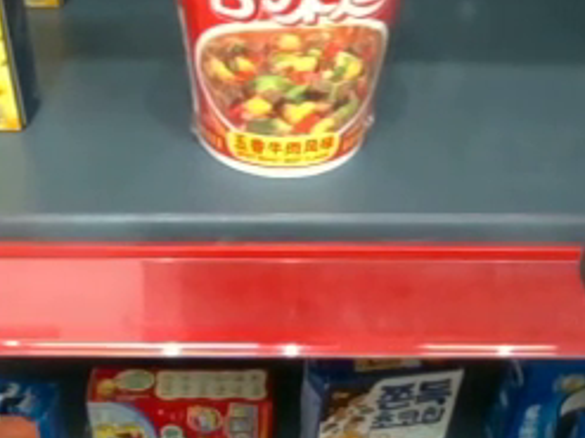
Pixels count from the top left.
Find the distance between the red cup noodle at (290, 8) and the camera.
Roughly 25.0cm.

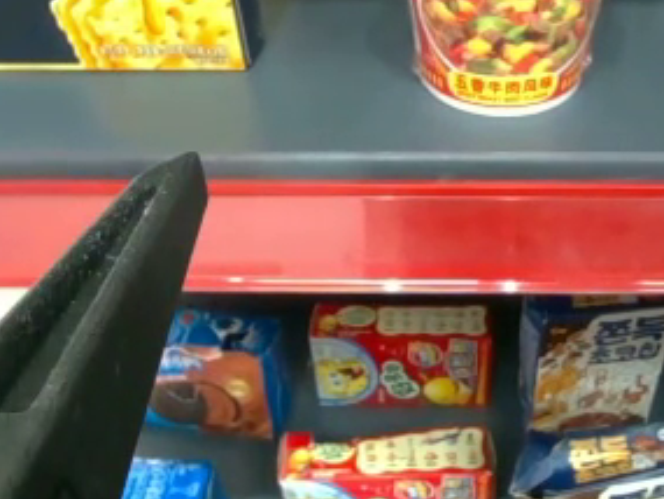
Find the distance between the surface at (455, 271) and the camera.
Roughly 26.9cm.

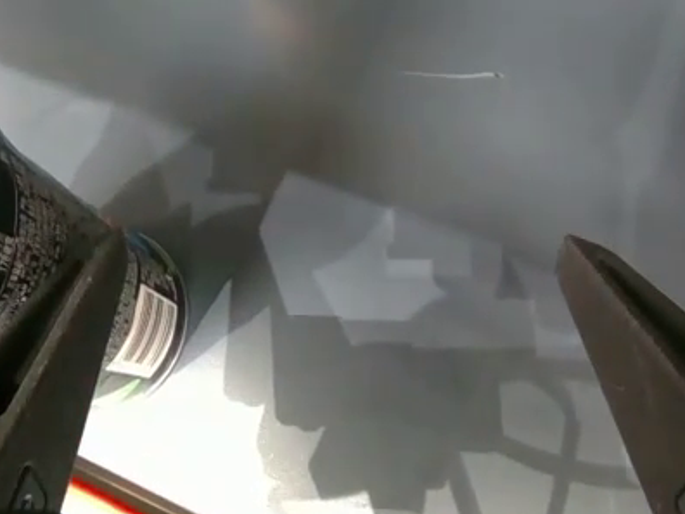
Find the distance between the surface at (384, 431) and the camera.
Roughly 19.2cm.

